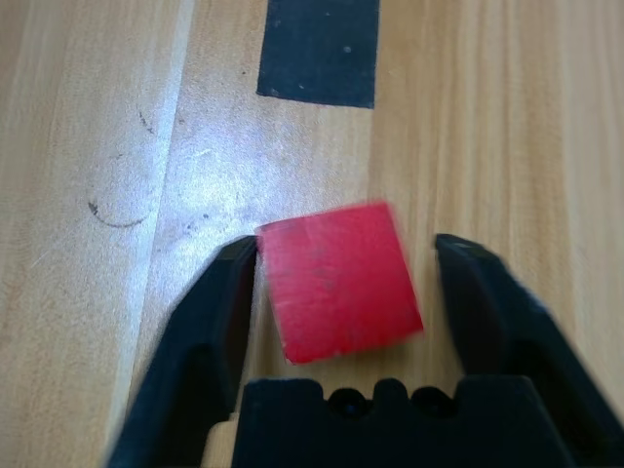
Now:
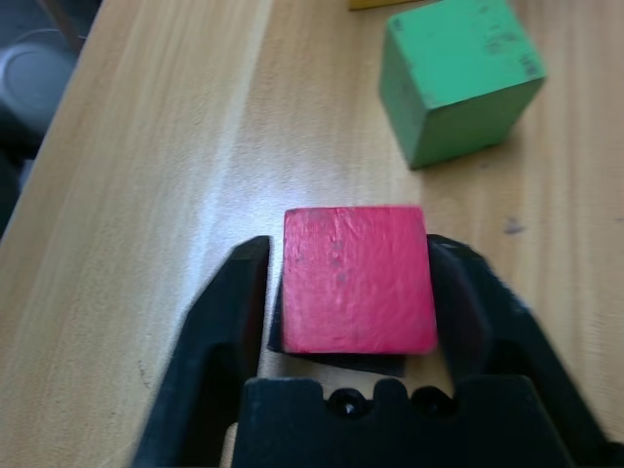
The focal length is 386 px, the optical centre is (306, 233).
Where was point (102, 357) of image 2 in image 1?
[105, 110]
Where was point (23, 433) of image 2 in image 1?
[38, 175]
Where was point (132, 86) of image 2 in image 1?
out of view
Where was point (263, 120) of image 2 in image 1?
out of view
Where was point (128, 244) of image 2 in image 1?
[115, 15]
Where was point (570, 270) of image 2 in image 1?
[504, 29]
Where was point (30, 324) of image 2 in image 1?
[24, 87]
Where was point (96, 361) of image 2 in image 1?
[98, 113]
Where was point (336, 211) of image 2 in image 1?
moved
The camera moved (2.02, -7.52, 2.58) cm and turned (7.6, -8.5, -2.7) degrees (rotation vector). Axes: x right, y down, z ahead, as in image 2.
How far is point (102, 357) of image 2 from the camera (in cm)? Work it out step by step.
In image 1: (105, 110)
Lens distortion: small
Corrected for the turn = (105, 110) rotated by (-7.6, 8.5, 2.7) degrees = (182, 163)
Shift in y = 163 - 357 = -194 px
Pixels from centre = 163 - 233 = -70 px
Depth = (focal length · move down - pixels from centre · move ahead) / shift = (386 · (-7.52) - (-70) · 2.58) / (-194) = (-2902.72 - (-180.6)) / (-194) = -2722.12 / (-194) = 14.0 cm
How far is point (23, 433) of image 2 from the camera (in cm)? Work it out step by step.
In image 1: (38, 175)
Lens distortion: small
Corrected for the turn = (38, 175) rotated by (-7.6, 8.5, 2.7) degrees = (120, 219)
Shift in y = 219 - 433 = -214 px
Pixels from centre = 219 - 233 = -14 px
Depth = (focal length · move down - pixels from centre · move ahead) / shift = (386 · (-7.52) - (-14) · 2.58) / (-214) = (-2902.72 - (-36.12)) / (-214) = -2866.6 / (-214) = 13.4 cm
